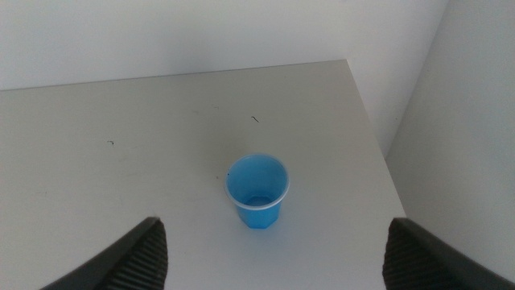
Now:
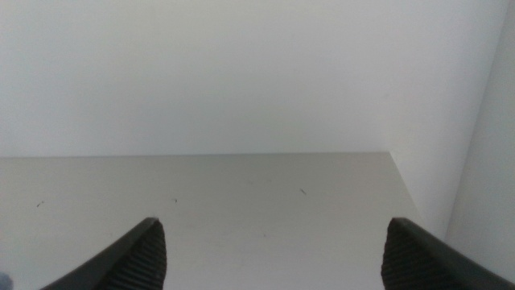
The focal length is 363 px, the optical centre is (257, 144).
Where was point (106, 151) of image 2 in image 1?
[18, 80]
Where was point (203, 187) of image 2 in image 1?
[142, 121]
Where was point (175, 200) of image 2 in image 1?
[112, 141]
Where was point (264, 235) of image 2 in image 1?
[215, 179]
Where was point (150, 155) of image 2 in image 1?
[73, 82]
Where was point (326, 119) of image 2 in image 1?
[276, 29]
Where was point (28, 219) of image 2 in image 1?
out of view
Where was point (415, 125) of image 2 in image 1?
[376, 29]
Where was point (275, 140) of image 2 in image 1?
[219, 55]
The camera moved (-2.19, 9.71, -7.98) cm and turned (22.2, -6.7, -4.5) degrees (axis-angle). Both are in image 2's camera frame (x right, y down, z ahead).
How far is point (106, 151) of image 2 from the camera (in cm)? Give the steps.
Match in image 1: (18, 80)
Lens distortion: small
Corrected for the turn = (18, 80) rotated by (-22.2, 6.7, 4.5) degrees = (75, 206)
Shift in y = 206 - 151 = 55 px
Pixels from centre = 206 - 144 = 62 px
Depth = (focal length × move down - pixels from centre × move ahead) / shift = (363 × 9.71 - 62 × (-7.98)) / 55 = (3524.73 - (-494.76)) / 55 = 4019.49 / 55 = 73.1 cm
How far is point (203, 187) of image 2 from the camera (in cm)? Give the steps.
Match in image 1: (142, 121)
Lens distortion: small
Corrected for the turn = (142, 121) rotated by (-22.2, 6.7, 4.5) degrees = (180, 257)
Shift in y = 257 - 187 = 70 px
Pixels from centre = 257 - 144 = 113 px
Depth = (focal length × move down - pixels from centre × move ahead) / shift = (363 × 9.71 - 113 × (-7.98)) / 70 = (3524.73 - (-901.74)) / 70 = 4426.47 / 70 = 63.2 cm
